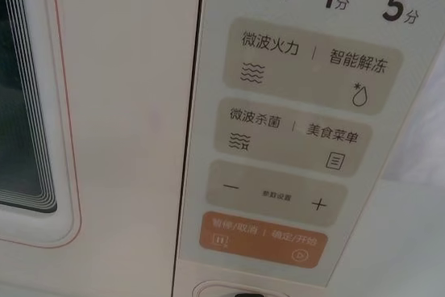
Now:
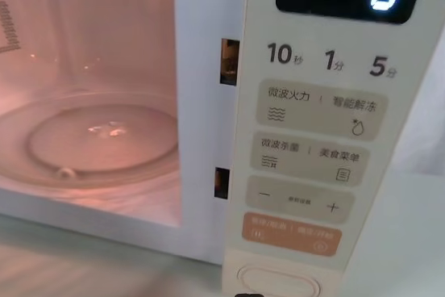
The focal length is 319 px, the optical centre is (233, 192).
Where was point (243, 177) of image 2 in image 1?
[203, 162]
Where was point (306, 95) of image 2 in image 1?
[295, 46]
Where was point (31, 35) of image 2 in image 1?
out of view
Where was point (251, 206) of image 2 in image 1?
[212, 203]
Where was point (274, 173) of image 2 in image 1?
[246, 157]
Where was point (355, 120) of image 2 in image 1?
[357, 85]
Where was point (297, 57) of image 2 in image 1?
out of view
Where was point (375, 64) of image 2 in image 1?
[391, 3]
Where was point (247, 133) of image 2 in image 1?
[210, 100]
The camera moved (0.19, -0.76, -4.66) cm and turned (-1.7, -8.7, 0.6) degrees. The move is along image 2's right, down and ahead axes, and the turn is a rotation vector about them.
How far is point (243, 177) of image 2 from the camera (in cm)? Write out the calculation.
Match in image 1: (203, 162)
Lens distortion: small
With the camera's turn undone = (203, 162) rotated by (1.7, 8.7, -0.6) degrees = (251, 153)
Disparity in y = 153 - 177 = -24 px
Pixels from centre = 153 - 192 = -39 px
Depth = (focal length * move down - pixels from centre * move ahead) / disparity = (319 * (-0.76) - (-39) * (-4.66)) / (-24) = (-242.44 - 181.74) / (-24) = -424.18 / (-24) = 17.7 cm
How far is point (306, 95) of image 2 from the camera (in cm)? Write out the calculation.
Match in image 1: (295, 46)
Lens distortion: small
With the camera's turn undone = (295, 46) rotated by (1.7, 8.7, -0.6) degrees = (347, 27)
Disparity in y = 27 - 95 = -68 px
Pixels from centre = 27 - 192 = -165 px
Depth = (focal length * move down - pixels from centre * move ahead) / disparity = (319 * (-0.76) - (-165) * (-4.66)) / (-68) = (-242.44 - 768.9) / (-68) = -1011.34 / (-68) = 14.9 cm
